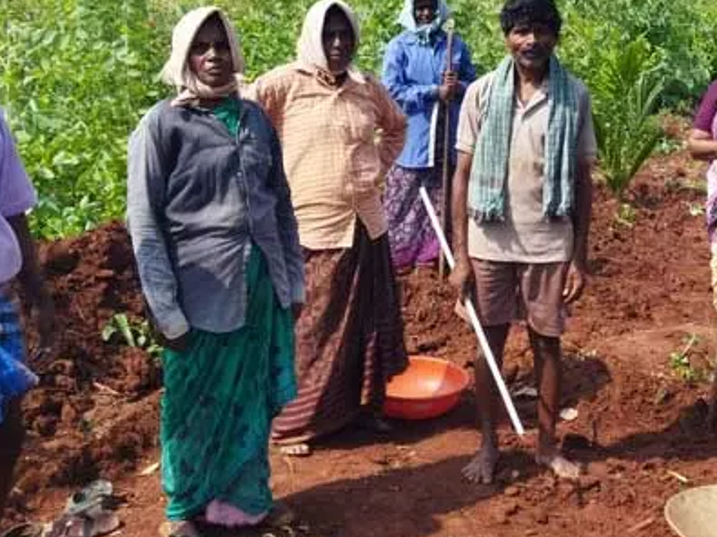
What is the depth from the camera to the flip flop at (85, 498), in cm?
386.5
